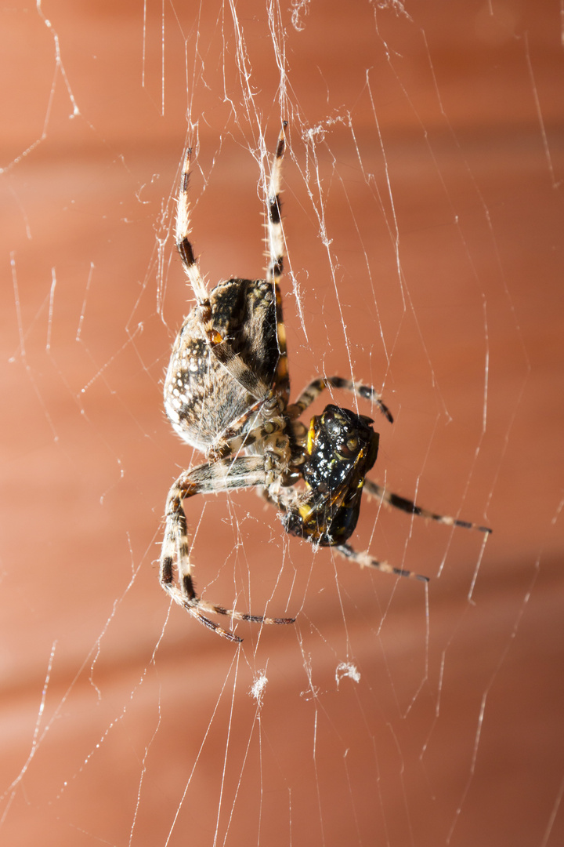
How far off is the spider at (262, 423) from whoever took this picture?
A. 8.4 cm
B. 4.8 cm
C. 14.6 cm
B

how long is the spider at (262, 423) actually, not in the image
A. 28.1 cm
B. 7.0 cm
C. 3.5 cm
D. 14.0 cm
C

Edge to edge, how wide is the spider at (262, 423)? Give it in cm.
1.5 cm

